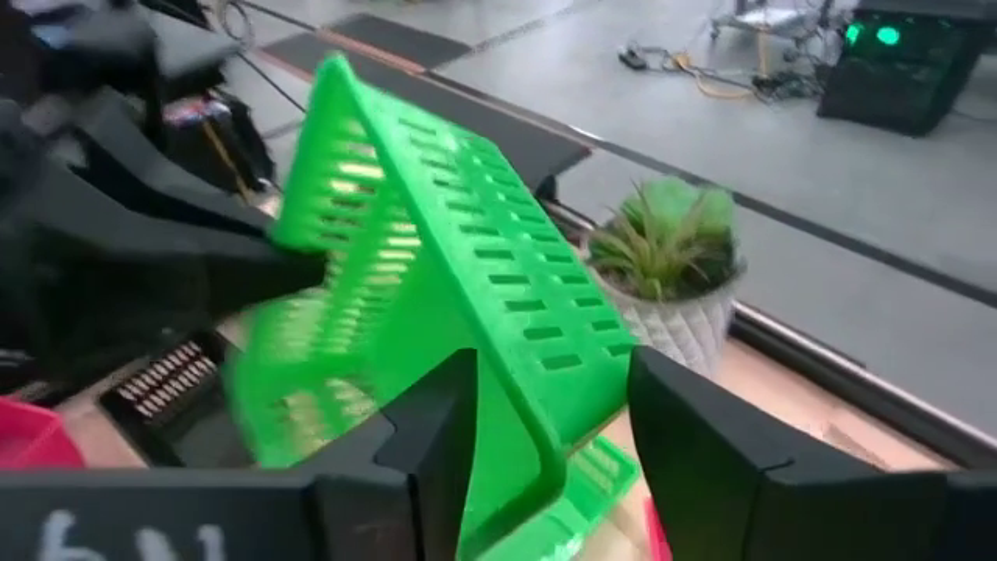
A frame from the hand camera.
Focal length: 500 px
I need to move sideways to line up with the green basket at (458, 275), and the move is 20 mm left.
